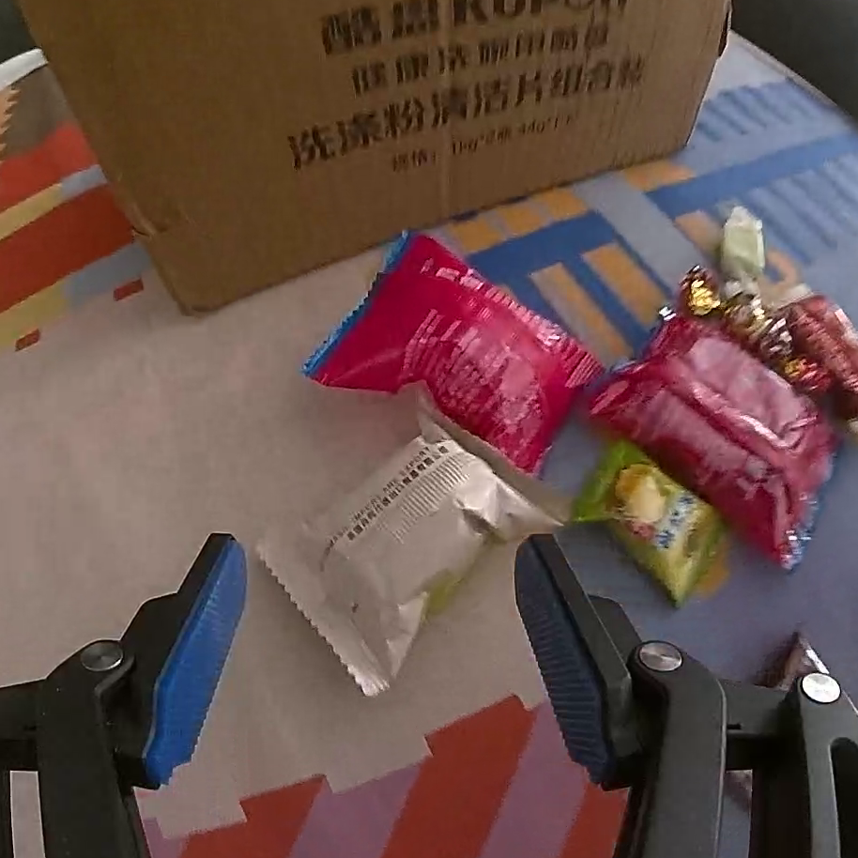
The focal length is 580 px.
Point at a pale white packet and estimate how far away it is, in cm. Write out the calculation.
Position in the image: (384, 559)
Endpoints: (312, 624), (482, 460)
Size in the image = √((482 - 312)² + (624 - 460)²) = 236 px
Real size ≈ 5.6 cm
Distance from the camera = focal length · real size / size in the image = 580 · 5.6 / 236 = 13.8 cm
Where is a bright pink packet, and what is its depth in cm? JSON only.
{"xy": [498, 368], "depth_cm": 14.2}
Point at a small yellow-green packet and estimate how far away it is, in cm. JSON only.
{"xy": [666, 525], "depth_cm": 13.2}
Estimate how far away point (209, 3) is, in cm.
10.8
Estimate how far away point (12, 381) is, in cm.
19.7
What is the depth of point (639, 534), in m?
0.131
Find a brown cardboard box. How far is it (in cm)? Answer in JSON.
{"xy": [331, 34], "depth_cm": 12.7}
